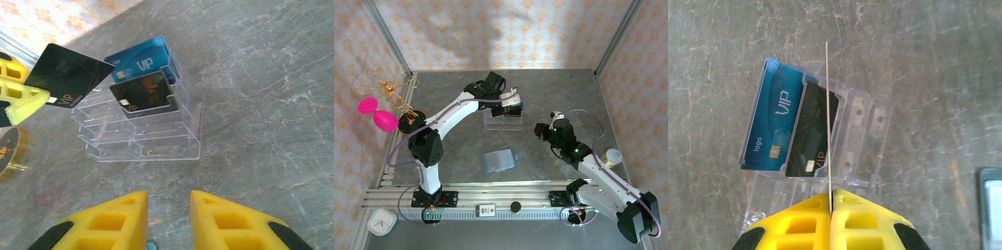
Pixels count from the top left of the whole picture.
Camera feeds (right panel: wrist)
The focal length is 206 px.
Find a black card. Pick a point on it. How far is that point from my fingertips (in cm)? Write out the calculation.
Where the fingertips would meet: pixel (835, 201), depth ≈ 9.4 cm
Black card: pixel (811, 132), depth ≈ 18.9 cm
Forward = object depth − fingertip depth = 18.9 − 9.4 = 9.5 cm
Right of the fingertips ≈ -2.0 cm
Down from the fingertips ≈ -2.8 cm
Straight-line distance = √(forward² + right² + down²) = √(9.5² + (-2.0)² + (-2.8)²) = 10.1 cm
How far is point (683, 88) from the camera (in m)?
0.33
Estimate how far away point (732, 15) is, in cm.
32.1
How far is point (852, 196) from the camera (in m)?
0.08
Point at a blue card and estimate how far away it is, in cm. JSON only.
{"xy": [769, 125], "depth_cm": 17.2}
